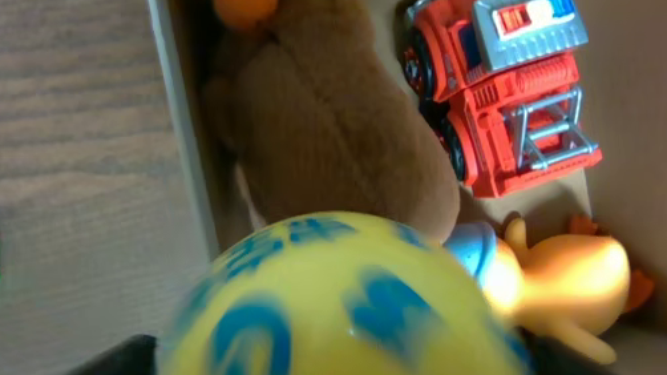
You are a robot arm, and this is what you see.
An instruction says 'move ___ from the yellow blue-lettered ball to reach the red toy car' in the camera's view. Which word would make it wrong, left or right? Left
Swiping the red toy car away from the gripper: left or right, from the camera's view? Right
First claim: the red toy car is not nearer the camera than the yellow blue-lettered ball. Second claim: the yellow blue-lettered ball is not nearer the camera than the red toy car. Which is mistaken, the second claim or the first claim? The second claim
